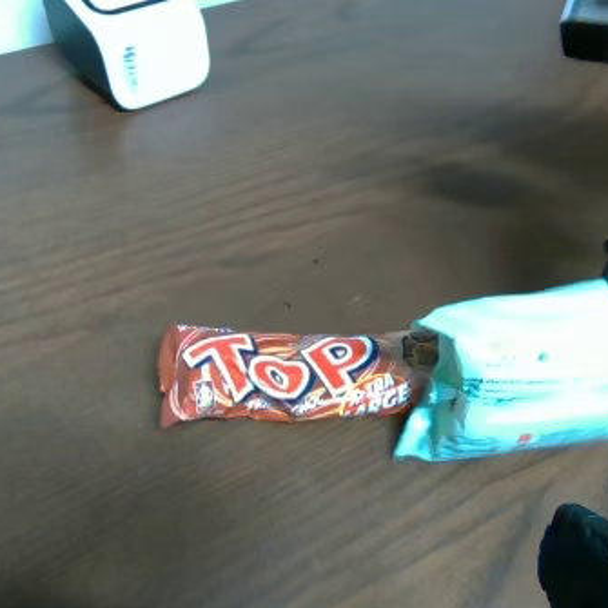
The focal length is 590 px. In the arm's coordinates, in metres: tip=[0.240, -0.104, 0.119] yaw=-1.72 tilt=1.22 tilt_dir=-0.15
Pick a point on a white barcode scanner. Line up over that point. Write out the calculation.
White barcode scanner: pixel (131, 42)
Where the gripper would land: below the picture
Error right in the picture ~ -0.089 m
Error up in the picture ~ 0.386 m
Picture right, in the arm's axes = (cos(yaw), sin(yaw)) = (cos(-1.72), sin(-1.72)) = (-0.149, -0.989)
Picture up, in the arm's axes = (-sin(yaw), cos(yaw)) = (0.989, -0.149)
Move = error right * picture right + error up * picture up = -0.089 * (-0.149, -0.989) + 0.386 * (0.989, -0.149) = (0.395, 0.031) m
Goal = tip + move = (0.240, -0.104) + (0.395, 0.031) = (0.635, -0.073) m
Distance to move = sqrt(0.395**2 + 0.031**2) = 0.396 m
Lined up before moving (within 0.02 m)? 0.396 >= 0.02, so no
